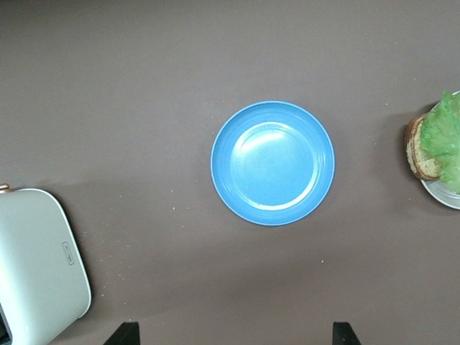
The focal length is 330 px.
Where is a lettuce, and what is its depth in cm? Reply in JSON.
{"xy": [452, 128], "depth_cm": 48.2}
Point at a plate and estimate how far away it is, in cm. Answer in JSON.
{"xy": [273, 151], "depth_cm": 53.3}
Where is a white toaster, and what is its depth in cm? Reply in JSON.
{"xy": [37, 285], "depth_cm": 42.7}
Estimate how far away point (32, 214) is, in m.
0.459
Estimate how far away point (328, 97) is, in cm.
53.4
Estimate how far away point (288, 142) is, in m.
0.531
